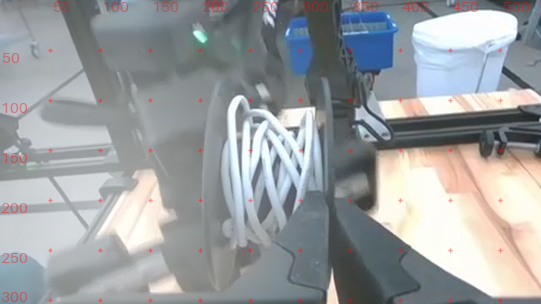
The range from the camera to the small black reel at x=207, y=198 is 11.9cm.
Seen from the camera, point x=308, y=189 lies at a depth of 12.3cm.
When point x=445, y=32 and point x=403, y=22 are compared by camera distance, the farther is point x=403, y=22.
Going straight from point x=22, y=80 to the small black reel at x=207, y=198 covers 410.2cm.
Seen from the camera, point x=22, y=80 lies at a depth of 353.6cm.
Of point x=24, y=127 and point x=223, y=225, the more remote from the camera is point x=24, y=127.
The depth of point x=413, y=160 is 60.0cm.
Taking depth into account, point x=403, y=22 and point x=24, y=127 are 328.6cm apart.
